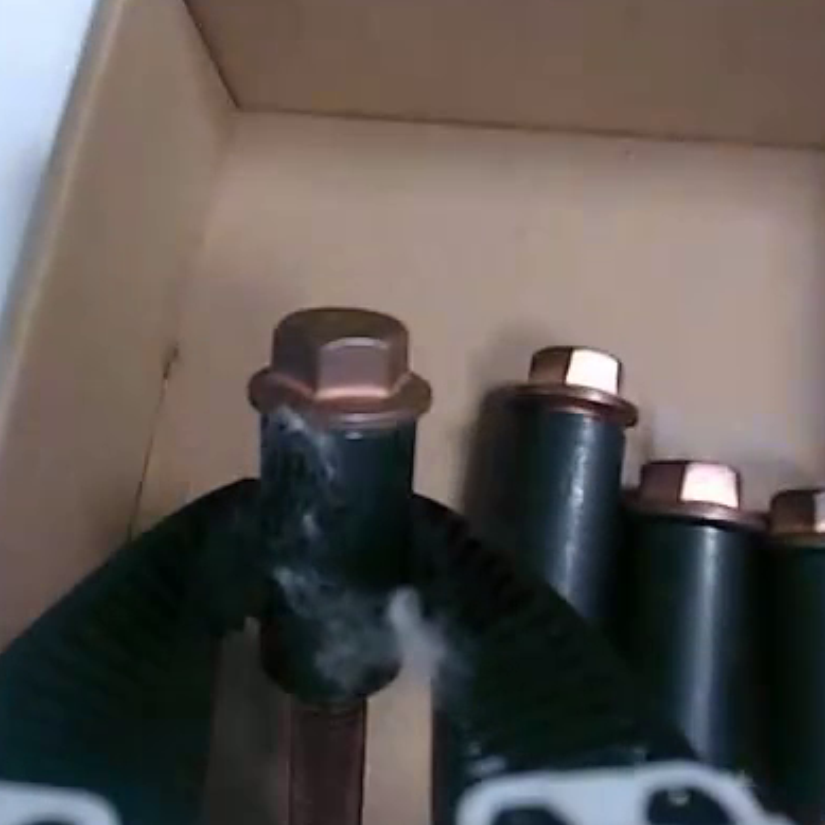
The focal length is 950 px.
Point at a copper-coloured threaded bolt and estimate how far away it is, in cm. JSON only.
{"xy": [325, 730], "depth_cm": 13.0}
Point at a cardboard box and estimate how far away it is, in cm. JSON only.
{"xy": [720, 158], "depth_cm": 18.5}
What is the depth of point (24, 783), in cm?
8.0
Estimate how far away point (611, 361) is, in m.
0.160
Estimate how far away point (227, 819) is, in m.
0.155
